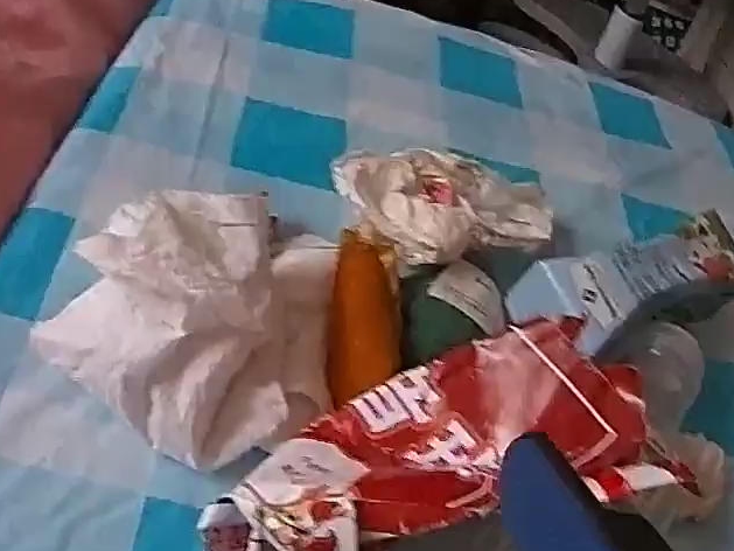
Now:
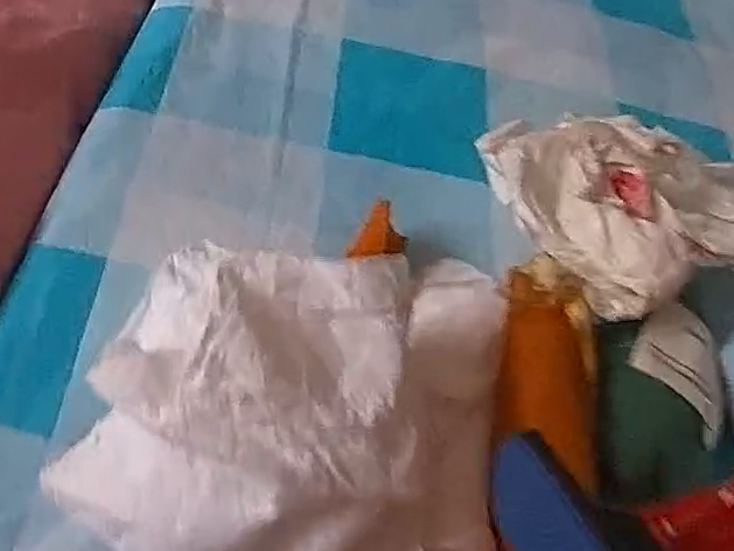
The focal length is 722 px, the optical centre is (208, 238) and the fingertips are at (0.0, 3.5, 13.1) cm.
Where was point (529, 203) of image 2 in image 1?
[360, 194]
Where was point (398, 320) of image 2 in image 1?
[261, 230]
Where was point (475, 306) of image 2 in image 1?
[321, 257]
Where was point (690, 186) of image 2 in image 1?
[498, 202]
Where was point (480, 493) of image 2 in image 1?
[318, 360]
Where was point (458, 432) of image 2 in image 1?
[305, 325]
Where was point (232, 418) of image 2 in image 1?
[159, 267]
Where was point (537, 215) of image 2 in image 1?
[365, 201]
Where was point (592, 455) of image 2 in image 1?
[396, 346]
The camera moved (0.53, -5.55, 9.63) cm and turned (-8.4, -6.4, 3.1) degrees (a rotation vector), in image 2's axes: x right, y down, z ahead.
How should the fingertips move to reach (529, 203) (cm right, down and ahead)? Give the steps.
Match in image 1: (360, 194)
Lens distortion: large, but it mostly cancels out here
Corrected for the turn = (360, 194) rotated by (8.4, 6.4, -3.1) degrees = (445, 72)
Parallax in y = 72 − 203 = -131 px
Pixels from centre = 72 − 238 = -166 px
Depth = (focal length × move down − pixels from centre × move ahead) ÷ parallax = (722 × (-5.55) − (-166) × 9.63) ÷ (-131) = (-4007.1 − (-1598.58)) ÷ (-131) = -2408.52 ÷ (-131) = 18.4 cm
Right of the camera ≈ 8.8 cm
Down from the camera ≈ -1.0 cm
Offset = (right, down, depth) − fingertips = (8.8, -1.0, 18.4) − (0.0, 3.5, 13.1) = (8.8, -4.5, 5.3) cm
Between the fingers? no
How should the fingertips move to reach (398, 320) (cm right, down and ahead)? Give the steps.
Match in image 1: (261, 230)
Lens distortion: small
Corrected for the turn = (261, 230) rotated by (8.4, 6.4, -3.1) degrees = (341, 117)
Parallax in y = 117 − 320 = -203 px
Pixels from centre = 117 − 238 = -121 px
Depth = (focal length × move down − pixels from centre × move ahead) ÷ parallax = (722 × (-5.55) − (-121) × 9.63) ÷ (-203) = (-4007.1 − (-1165.23)) ÷ (-203) = -2841.87 ÷ (-203) = 14.0 cm
Right of the camera = (x − centre x) × depth ÷ focal length = (398 − 208) × 14.0 ÷ 722 = 3.7 cm
Down from the camera = (y − centre y) × depth ÷ focal length = (320 − 238) × 14.0 ÷ 722 = 1.6 cm
Offset = (right, down, depth) − fingertips = (3.7, 1.6, 14.0) − (0.0, 3.5, 13.1) = (3.7, -1.9, 0.9) cm
Between the fingers? maybe
